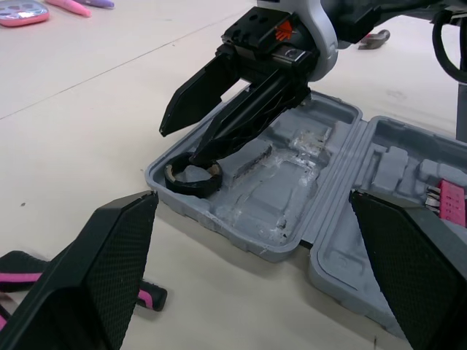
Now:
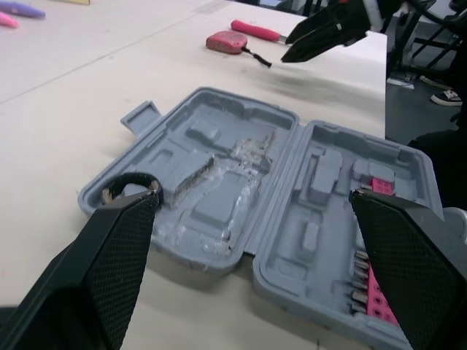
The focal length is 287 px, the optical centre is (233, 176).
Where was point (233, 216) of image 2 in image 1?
[290, 205]
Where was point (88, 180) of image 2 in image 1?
[152, 159]
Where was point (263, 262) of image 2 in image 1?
[320, 252]
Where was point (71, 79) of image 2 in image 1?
[138, 66]
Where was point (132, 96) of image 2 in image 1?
hidden
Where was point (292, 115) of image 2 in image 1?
[355, 110]
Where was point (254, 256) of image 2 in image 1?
[312, 245]
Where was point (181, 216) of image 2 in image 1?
[238, 200]
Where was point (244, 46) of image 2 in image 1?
hidden
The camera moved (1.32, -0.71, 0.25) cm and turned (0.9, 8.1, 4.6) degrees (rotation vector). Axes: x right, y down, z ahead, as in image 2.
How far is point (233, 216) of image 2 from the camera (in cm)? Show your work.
Match in image 1: (290, 205)
Lens distortion: small
Without the rotation = (290, 205) rotated by (-0.9, -8.1, -4.6) degrees = (251, 206)
Shift in x = 251 - 233 = 18 px
Pixels from centre = 251 - 233 = 18 px
Depth = (focal length × move right - pixels from centre × move ahead) / shift = (287 × 1.32 - 18 × 0.25) / 18 = (378.84 - 4.5) / 18 = 374.34 / 18 = 20.8 cm
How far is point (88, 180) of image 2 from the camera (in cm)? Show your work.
Match in image 1: (152, 159)
Lens distortion: small
Without the rotation = (152, 159) rotated by (-0.9, -8.1, -4.6) degrees = (105, 171)
Shift in x = 105 - 88 = 17 px
Pixels from centre = 105 - 233 = -128 px
Depth = (focal length × move right - pixels from centre × move ahead) / shift = (287 × 1.32 - (-128) × 0.25) / 17 = (378.84 - (-32)) / 17 = 410.84 / 17 = 24.2 cm
